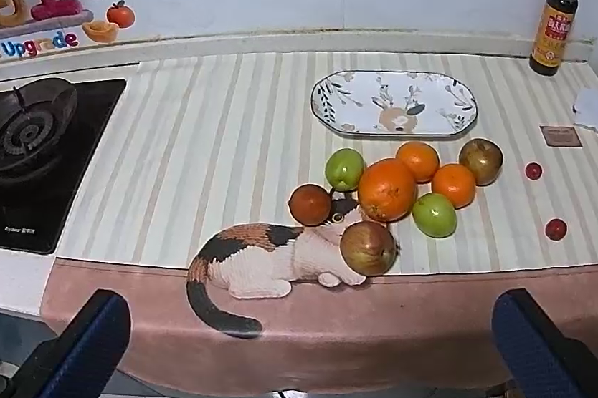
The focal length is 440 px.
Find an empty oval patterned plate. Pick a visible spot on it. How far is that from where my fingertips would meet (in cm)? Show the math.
Where the fingertips would meet: pixel (308, 278), depth: about 13.1 cm
Empty oval patterned plate: pixel (394, 104), depth: about 72.9 cm
Ahead = object depth - fingertip depth = 72.9 - 13.1 = 59.8 cm
Right of the fingertips: about 14.3 cm
Down from the fingertips: about -13.6 cm
Total distance = sqrt(ahead^2 + right^2 + down^2) = sqrt(59.8^2 + 14.3^2 + (-13.6)^2) = 63.0 cm
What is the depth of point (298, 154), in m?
0.676
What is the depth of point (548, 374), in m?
0.079
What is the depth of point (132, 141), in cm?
71.1
